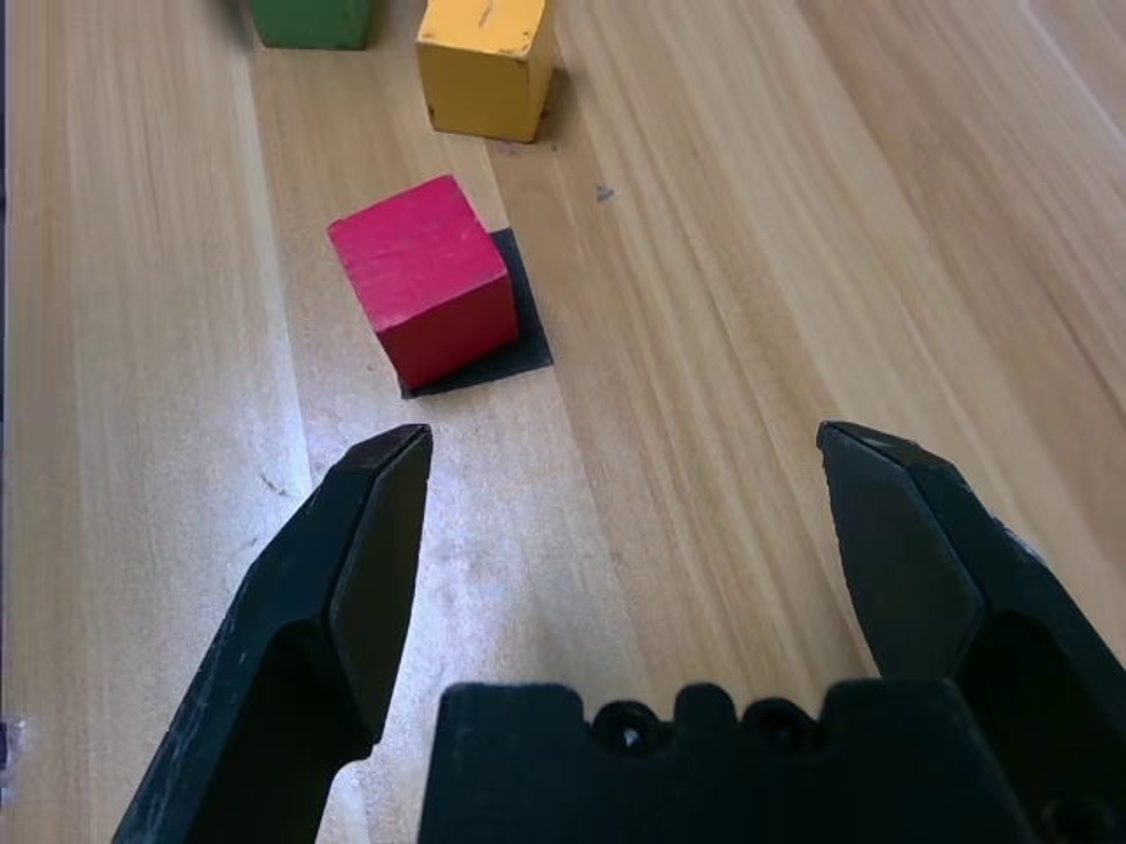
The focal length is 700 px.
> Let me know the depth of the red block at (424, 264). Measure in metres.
0.187 m
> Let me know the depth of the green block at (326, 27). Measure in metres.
0.259 m
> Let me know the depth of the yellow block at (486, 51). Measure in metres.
0.218 m
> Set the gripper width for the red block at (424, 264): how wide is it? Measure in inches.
1.5 in
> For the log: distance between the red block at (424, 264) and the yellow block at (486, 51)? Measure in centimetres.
8.2 cm
